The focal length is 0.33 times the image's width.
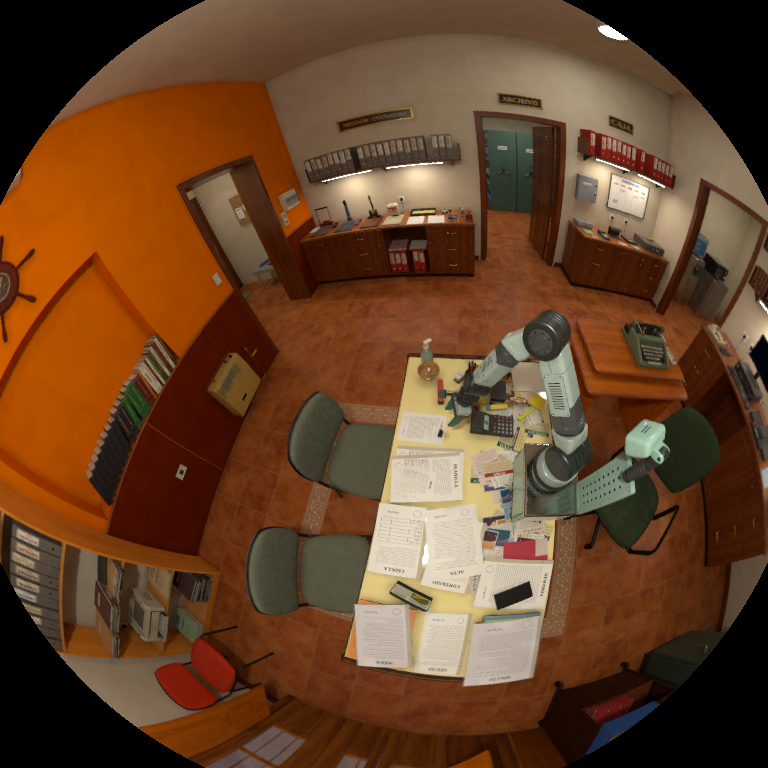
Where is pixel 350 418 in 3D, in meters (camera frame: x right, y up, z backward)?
(-0.286, -0.295, -2.154)

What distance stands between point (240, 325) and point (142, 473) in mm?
1662

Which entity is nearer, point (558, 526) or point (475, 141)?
point (558, 526)

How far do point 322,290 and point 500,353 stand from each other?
3406 mm

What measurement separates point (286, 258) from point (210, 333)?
162.0cm

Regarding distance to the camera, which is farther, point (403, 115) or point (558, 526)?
point (403, 115)

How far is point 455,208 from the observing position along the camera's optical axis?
8.980ft

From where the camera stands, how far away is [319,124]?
1948 mm

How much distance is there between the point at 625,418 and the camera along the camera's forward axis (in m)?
1.522

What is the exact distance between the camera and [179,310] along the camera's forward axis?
1535mm

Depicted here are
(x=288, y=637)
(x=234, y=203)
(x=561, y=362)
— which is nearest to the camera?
(x=561, y=362)

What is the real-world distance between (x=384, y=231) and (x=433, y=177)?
0.998 meters

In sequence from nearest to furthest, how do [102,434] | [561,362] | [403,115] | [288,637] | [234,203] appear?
[561,362] < [102,434] < [288,637] < [403,115] < [234,203]

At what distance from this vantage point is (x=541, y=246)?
3019 mm

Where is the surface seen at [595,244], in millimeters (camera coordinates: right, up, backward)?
(2575, 1699, -2011)

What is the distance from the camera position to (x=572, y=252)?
2.438 metres

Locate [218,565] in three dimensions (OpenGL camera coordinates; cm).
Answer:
(-144.6, -158.6, -149.4)

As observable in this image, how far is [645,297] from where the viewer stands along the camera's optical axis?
2.190 m

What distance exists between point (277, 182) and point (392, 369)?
2.774 metres

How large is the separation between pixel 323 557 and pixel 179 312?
2.048 m

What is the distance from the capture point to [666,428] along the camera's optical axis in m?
0.736

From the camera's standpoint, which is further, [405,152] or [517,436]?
[405,152]

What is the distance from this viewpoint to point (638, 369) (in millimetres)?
982
